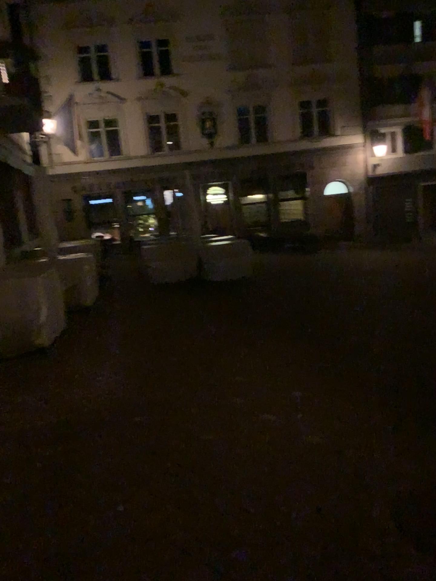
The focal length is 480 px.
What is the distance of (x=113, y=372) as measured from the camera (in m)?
4.78

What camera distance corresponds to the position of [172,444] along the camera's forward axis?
3279mm

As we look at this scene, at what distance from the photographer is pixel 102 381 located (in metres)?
4.53

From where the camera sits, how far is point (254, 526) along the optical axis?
243 cm

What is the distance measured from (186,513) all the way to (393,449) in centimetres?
147

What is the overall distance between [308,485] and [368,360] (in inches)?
92.2

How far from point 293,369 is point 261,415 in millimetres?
1098

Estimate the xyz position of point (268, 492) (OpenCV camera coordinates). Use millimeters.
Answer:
(286, 1171, 2713)

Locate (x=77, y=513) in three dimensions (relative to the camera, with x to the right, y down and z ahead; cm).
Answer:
(-74, 122, 257)

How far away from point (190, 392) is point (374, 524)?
82.6 inches

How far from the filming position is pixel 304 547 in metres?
2.27

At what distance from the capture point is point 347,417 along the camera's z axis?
12.0 ft

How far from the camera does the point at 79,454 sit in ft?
10.5

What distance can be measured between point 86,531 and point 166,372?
7.82ft

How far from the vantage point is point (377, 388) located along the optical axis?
13.8 ft

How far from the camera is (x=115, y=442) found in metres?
3.33

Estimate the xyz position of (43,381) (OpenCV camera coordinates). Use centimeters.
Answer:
(-163, 91, 454)
